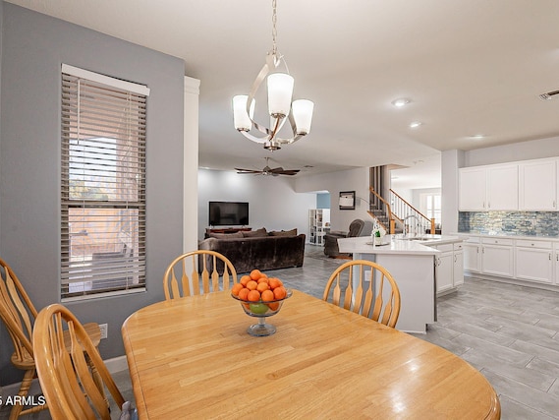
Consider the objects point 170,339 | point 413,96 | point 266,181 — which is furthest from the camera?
point 266,181

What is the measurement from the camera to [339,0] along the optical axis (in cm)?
186

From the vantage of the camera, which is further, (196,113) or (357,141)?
(357,141)

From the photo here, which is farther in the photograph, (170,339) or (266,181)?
(266,181)

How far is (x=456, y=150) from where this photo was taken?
5974 millimetres

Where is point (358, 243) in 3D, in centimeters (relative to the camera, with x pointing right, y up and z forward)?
(97, -41, 361)

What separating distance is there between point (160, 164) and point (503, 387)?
10.3ft

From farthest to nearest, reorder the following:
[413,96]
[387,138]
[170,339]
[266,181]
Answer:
[266,181], [387,138], [413,96], [170,339]

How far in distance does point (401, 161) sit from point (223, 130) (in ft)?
16.0

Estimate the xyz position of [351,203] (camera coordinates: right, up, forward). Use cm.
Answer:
(223, 21, 910)

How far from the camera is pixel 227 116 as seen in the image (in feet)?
13.9

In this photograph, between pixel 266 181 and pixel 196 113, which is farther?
pixel 266 181

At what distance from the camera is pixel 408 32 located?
2.19 meters

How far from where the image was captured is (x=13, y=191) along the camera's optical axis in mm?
1989

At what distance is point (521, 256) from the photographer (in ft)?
16.2

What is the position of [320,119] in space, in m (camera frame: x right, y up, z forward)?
(0.61, 1.32, 4.31)

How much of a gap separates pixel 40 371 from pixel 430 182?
13483mm

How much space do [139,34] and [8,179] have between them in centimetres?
137

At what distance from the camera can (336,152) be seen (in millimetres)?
6711

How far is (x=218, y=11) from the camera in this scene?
2.01 meters

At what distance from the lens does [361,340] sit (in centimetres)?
121

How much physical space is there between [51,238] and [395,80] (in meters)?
3.28

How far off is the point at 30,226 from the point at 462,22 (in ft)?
10.8
